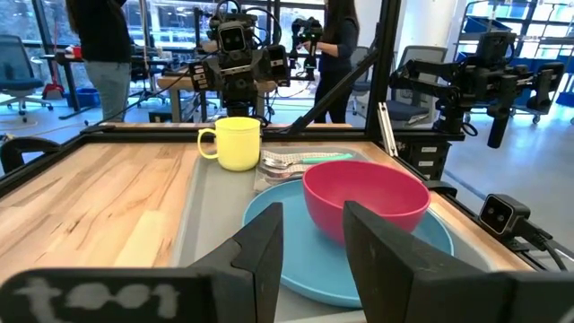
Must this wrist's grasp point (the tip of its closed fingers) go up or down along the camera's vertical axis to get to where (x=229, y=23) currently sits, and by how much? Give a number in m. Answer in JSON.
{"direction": "up", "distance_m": 0.288}

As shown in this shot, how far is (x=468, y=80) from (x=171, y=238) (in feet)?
2.476

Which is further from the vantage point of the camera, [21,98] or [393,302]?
[21,98]

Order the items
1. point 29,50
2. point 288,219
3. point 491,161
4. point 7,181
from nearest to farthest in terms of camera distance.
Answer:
point 288,219 < point 7,181 < point 491,161 < point 29,50

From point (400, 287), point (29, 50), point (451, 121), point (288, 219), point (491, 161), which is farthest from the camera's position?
point (29, 50)

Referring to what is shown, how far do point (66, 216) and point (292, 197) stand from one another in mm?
329

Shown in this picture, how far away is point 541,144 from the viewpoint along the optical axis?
406.2 centimetres

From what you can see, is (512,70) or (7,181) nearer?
(7,181)

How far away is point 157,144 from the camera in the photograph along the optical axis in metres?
0.715

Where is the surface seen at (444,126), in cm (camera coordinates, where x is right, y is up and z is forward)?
(45.4, 11.3, 84.5)

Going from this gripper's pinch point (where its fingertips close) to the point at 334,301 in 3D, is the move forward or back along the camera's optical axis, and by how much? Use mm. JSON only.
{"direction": "forward", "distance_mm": 159}

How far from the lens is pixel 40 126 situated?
12.962ft

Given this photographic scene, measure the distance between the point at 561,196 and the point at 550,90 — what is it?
286.6cm

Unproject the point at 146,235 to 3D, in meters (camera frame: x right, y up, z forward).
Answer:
(-0.188, -0.094, 0.381)

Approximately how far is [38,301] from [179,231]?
377 mm

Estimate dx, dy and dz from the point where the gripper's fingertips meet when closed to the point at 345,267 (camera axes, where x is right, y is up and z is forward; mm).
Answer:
(54, -97, 218)

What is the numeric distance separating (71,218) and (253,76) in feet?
1.261

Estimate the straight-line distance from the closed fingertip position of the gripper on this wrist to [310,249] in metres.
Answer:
0.261

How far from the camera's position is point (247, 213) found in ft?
1.265

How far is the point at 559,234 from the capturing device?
2.075 meters

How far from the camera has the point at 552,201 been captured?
2527 millimetres

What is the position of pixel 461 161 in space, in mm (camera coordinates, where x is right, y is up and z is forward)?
(1987, 31, 3327)

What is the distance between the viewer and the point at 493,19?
4226 millimetres

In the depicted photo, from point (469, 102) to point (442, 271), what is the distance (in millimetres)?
820

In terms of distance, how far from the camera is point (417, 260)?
63 mm

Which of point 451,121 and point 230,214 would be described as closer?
point 230,214

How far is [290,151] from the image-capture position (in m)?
0.678
